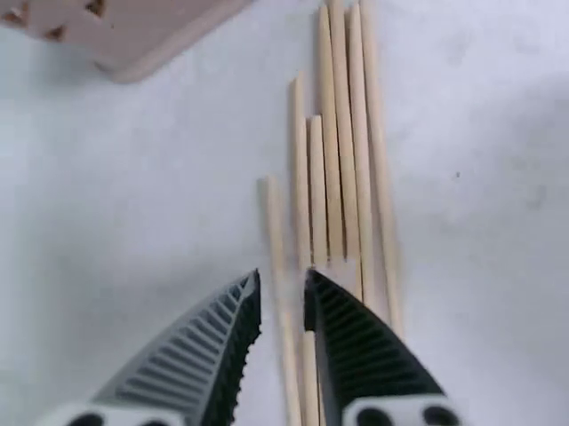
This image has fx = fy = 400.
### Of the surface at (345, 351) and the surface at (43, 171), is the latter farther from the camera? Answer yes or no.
yes

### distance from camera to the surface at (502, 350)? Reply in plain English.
The camera's distance to the surface at (502, 350) comes out to 17.3 cm.

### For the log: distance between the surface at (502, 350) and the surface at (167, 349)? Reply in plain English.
From the surface at (502, 350) to the surface at (167, 349) it is 14.7 cm.

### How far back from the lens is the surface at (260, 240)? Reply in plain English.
The camera depth at the surface at (260, 240) is 18.5 cm.

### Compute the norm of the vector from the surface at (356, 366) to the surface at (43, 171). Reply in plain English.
The surface at (356, 366) and the surface at (43, 171) are 18.5 cm apart.

